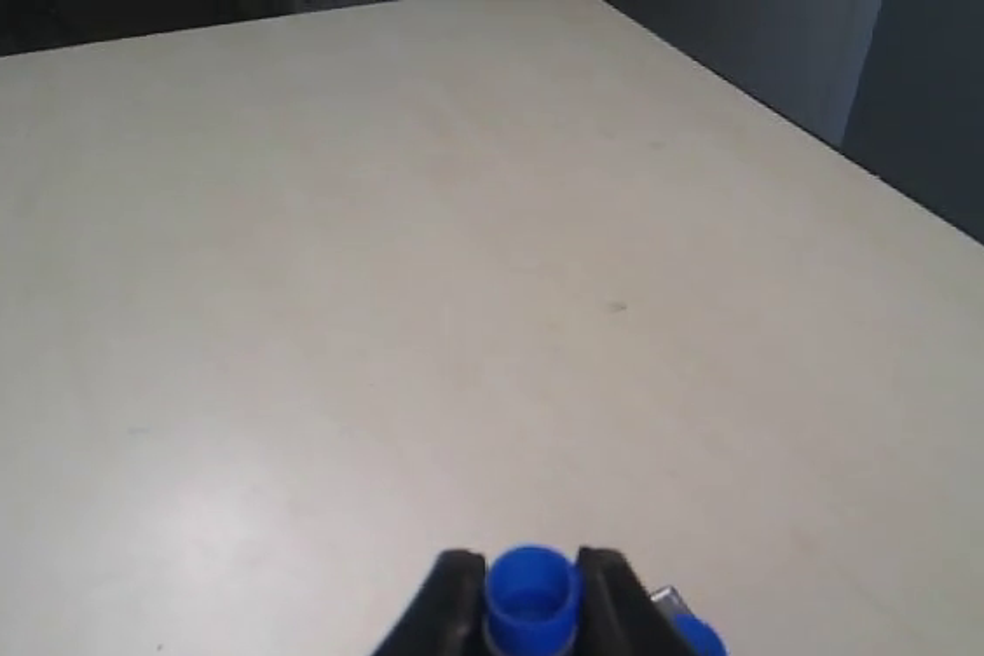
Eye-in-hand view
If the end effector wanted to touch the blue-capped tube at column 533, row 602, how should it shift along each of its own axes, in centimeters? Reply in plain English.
For the tool tip to get to the blue-capped tube at column 533, row 602, move it 0 cm to the right, 1 cm up and 1 cm back.
